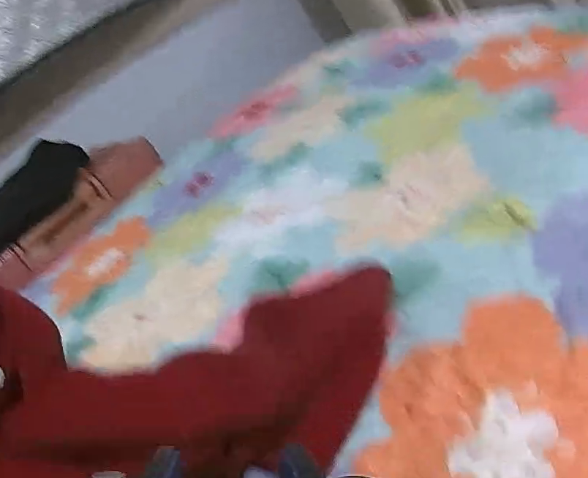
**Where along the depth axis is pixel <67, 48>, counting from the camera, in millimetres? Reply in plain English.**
I'd estimate 996 millimeters.

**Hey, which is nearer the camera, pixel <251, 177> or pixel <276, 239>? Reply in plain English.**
Pixel <276, 239> is closer to the camera.

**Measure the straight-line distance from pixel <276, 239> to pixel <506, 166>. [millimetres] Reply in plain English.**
~212 millimeters

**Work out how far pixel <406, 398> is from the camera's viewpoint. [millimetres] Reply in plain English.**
280 millimeters.

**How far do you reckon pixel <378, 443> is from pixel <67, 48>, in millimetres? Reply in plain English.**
Just about 1009 millimeters.

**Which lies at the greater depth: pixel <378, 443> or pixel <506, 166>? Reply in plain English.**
It would be pixel <506, 166>.

